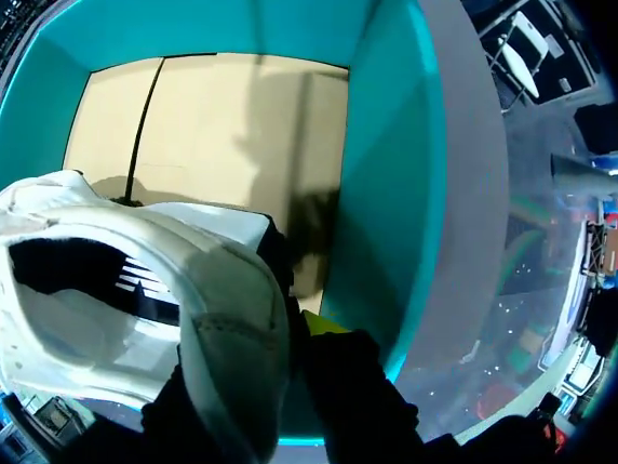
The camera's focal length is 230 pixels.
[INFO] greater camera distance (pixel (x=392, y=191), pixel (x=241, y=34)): Pixel (x=241, y=34).
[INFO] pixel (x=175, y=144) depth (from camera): 0.184 meters.
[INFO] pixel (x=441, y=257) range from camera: 0.236 meters.
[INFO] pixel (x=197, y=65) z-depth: 0.178 meters.
